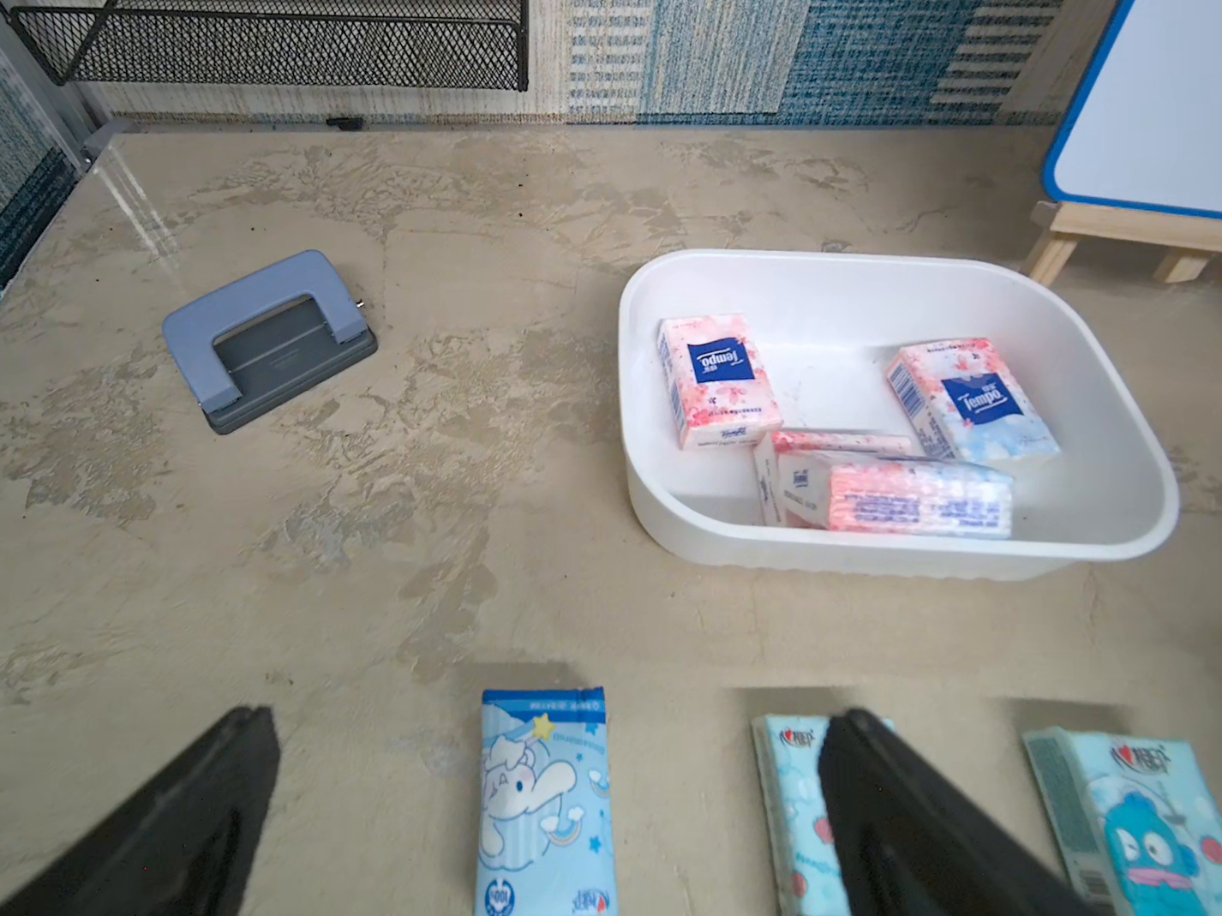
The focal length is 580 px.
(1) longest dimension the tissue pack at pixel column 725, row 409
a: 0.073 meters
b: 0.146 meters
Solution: a
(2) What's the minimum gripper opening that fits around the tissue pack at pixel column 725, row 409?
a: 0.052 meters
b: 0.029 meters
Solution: a
